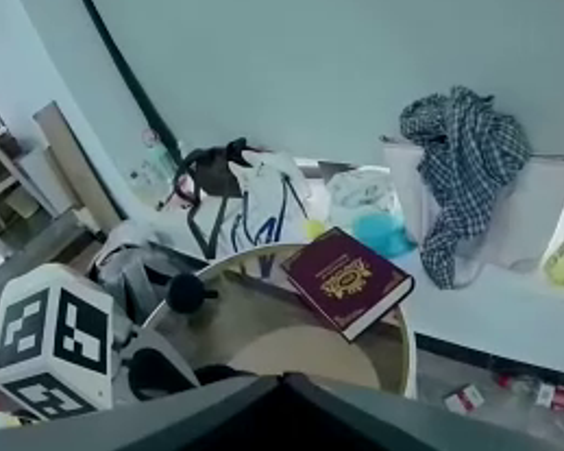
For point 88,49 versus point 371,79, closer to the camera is point 371,79.
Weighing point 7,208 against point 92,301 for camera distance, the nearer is point 92,301.
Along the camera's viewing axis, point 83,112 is 126.7 cm out.
